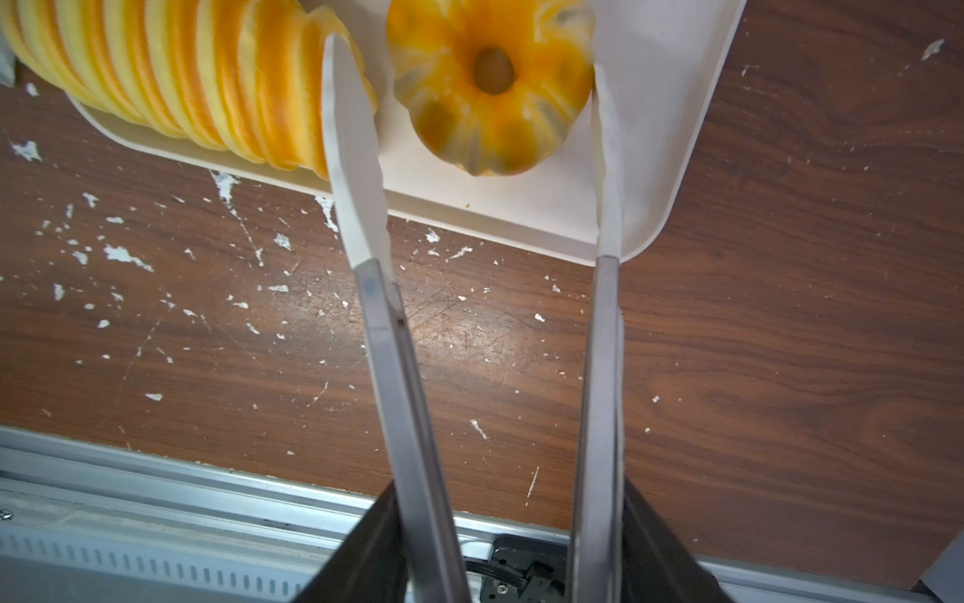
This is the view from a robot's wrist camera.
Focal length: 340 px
Up or down, and how much, to bring the fingers in line with the tray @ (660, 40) in the wrist camera picture in centimeters? Tell me briefly. Answer: A correction of 12.5 centimetres up.
Check: the tray lies to the left of the end effector? Answer yes or no. Answer: no
How far forward until the jaws are level with the tray in centimeters? Tell me briefly. Answer: Roughly 16.3 centimetres.
